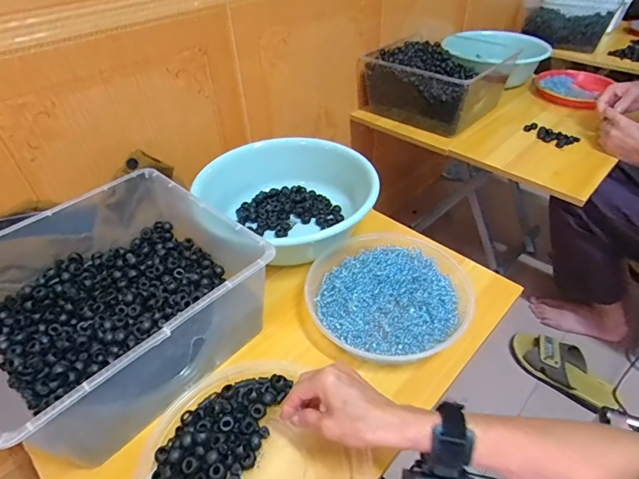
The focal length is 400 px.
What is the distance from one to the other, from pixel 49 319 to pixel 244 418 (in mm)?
288

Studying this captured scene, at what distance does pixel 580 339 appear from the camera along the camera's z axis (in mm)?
1043

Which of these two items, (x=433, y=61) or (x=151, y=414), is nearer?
(x=151, y=414)

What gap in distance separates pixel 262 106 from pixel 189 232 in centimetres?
44.6

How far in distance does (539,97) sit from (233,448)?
1.072 metres

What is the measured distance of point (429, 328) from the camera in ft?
1.742

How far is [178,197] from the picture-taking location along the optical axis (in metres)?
0.581

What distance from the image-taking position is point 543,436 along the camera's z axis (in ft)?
1.101

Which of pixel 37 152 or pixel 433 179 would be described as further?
pixel 433 179

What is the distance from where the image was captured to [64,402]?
341mm

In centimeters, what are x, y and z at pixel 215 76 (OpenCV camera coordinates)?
(-18.6, -29.4, 73.0)

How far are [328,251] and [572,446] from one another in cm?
40.1

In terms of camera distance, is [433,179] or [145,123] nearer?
[145,123]

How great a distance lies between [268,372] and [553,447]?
308mm

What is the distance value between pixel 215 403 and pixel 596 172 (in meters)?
0.888

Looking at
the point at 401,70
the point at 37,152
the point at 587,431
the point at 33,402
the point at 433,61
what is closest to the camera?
the point at 587,431

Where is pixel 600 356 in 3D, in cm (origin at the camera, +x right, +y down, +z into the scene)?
(72.3, 30.2, 101.5)

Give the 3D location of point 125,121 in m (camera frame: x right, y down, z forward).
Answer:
(-0.320, -0.196, 0.674)

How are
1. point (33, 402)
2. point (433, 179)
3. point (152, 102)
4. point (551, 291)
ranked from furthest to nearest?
1. point (433, 179)
2. point (551, 291)
3. point (152, 102)
4. point (33, 402)

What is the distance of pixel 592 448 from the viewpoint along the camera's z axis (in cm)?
32.0

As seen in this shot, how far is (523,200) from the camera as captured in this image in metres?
1.222

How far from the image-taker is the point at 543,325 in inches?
43.04

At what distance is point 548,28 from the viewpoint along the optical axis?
1408mm
